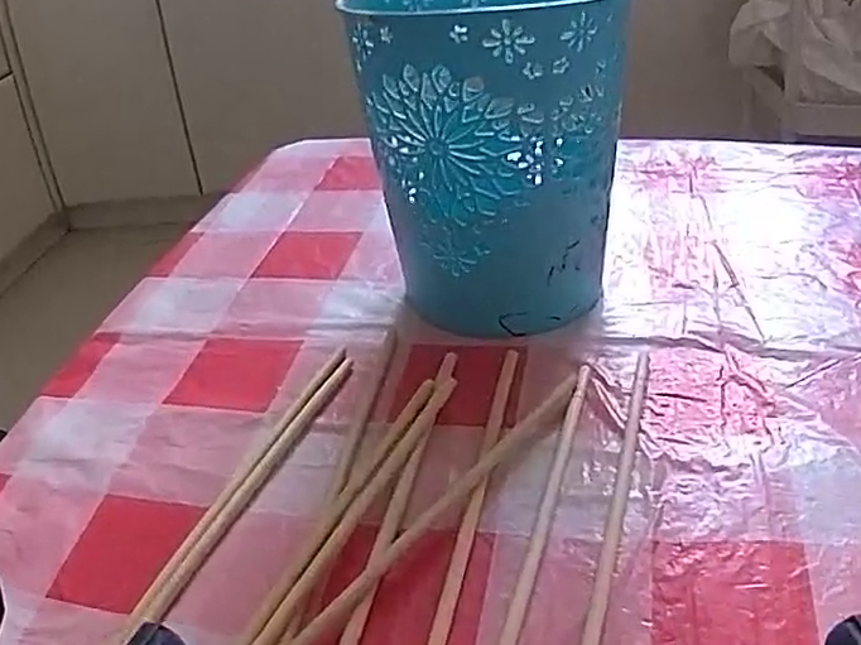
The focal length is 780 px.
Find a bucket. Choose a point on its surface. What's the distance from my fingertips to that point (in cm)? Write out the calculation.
Where the fingertips would meet: pixel (513, 629), depth: about 12.9 cm
Bucket: pixel (490, 73), depth: about 27.7 cm
Ahead = object depth - fingertip depth = 27.7 - 12.9 = 14.8 cm
Right of the fingertips: about -0.7 cm
Down from the fingertips: about -16.7 cm
Total distance = sqrt(ahead^2 + right^2 + down^2) = sqrt(14.8^2 + (-0.7)^2 + (-16.7)^2) = 22.3 cm
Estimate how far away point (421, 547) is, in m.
0.27
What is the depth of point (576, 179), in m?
0.32
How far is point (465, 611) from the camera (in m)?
0.25
